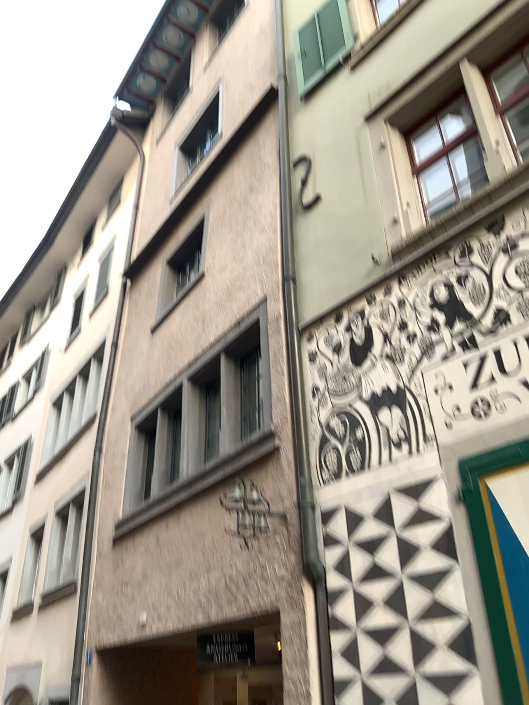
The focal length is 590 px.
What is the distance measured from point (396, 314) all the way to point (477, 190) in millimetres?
1023

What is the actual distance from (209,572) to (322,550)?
4.34 ft

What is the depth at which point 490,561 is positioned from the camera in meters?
3.20

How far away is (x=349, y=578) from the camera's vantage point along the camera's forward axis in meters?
3.88

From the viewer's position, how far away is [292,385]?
4875 millimetres

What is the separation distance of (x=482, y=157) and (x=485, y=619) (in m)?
3.17

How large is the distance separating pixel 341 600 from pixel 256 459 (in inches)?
46.8

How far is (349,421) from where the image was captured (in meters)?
4.30

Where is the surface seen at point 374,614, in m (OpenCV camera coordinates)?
(0.68, 1.63, 3.66)

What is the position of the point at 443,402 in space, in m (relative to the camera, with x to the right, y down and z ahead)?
(1.13, 0.33, 3.76)

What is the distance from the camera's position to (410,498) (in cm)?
373

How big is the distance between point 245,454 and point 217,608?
140 cm

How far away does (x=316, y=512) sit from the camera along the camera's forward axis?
4270mm

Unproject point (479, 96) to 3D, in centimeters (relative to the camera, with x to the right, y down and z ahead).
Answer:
(165, -196, 455)

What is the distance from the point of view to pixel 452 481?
3.54m

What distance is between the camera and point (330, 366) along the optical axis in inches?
182

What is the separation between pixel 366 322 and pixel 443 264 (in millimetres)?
715

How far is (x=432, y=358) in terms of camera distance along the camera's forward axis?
3.92m
